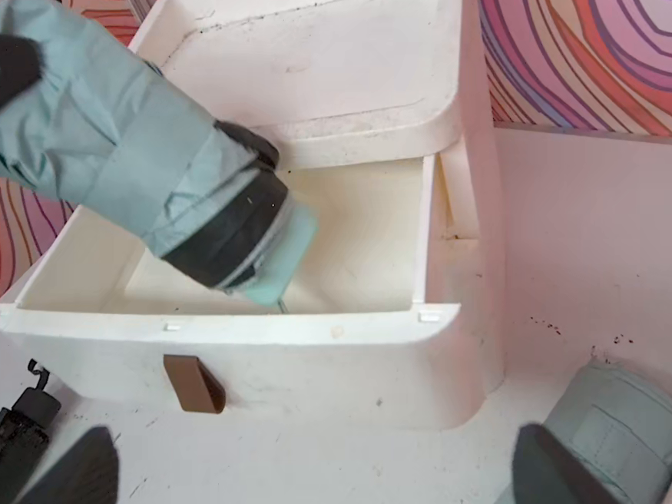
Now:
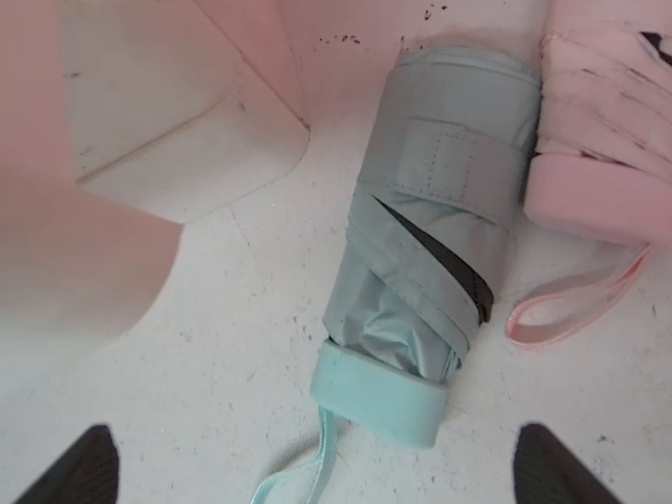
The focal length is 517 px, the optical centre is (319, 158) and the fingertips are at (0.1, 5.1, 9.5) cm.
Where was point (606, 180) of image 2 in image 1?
out of view
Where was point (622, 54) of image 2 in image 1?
out of view
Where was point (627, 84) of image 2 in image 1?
out of view
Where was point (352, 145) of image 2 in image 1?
[540, 401]
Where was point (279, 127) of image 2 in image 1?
[494, 363]
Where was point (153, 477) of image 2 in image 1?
out of view
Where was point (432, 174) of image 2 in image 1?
[600, 449]
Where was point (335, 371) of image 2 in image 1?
out of view
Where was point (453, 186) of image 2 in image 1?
[613, 465]
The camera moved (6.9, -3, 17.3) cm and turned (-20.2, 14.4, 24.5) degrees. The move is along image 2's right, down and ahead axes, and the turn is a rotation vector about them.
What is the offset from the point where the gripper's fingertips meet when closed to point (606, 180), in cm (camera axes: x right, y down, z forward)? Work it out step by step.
Same point in image 1: out of view, so can't triangulate
Depth by eye: about 19.6 cm
Right of the camera = (x - centre x) * depth / focal length = (606 - 319) * 19.6 / 517 = 10.9 cm
Down from the camera = (y - centre y) * depth / focal length = (180 - 158) * 19.6 / 517 = 0.8 cm
From the fingertips = (right, down, depth) - fingertips = (10.9, 0.8, 19.6) - (0.1, 5.1, 9.5) = (10.8, -4.3, 10.1) cm
Between the fingers? no
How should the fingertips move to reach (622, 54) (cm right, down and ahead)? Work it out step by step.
Same point in image 1: out of view, so can't triangulate
Depth by eye: about 20.2 cm
Right of the camera: about 11.9 cm
Down from the camera: about -3.8 cm
From the fingertips = (right, down, depth) - fingertips = (11.9, -3.8, 20.2) - (0.1, 5.1, 9.5) = (11.8, -8.9, 10.7) cm
Between the fingers? no
